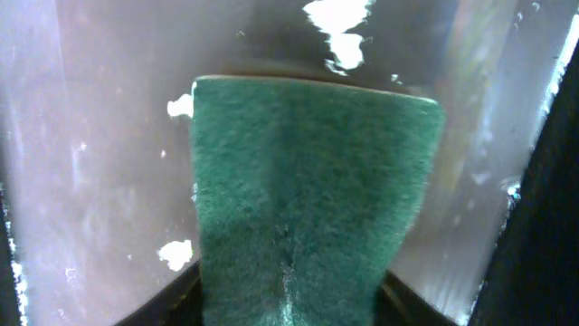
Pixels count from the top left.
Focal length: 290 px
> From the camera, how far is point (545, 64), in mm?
85 millimetres
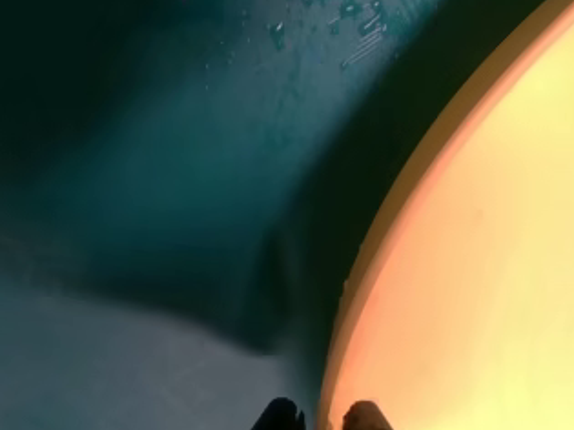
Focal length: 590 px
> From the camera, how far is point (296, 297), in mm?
102 millimetres
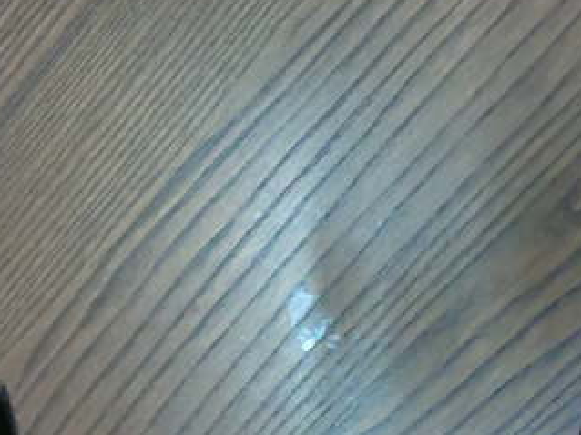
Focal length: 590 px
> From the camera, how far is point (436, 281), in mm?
225 millimetres
